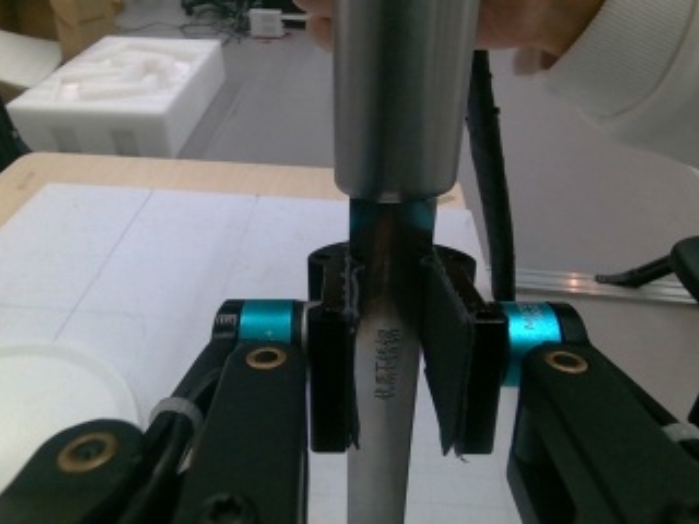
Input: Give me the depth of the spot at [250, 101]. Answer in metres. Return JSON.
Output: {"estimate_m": 2.270}
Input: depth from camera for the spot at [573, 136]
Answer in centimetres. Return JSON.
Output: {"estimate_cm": 217.0}
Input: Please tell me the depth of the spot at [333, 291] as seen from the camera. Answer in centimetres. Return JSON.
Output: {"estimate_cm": 8.2}
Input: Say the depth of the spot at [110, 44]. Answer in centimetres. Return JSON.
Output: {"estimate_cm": 221.7}
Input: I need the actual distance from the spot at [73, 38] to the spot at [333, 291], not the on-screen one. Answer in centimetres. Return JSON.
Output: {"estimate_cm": 266.0}
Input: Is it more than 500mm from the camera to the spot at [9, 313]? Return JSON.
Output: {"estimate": false}
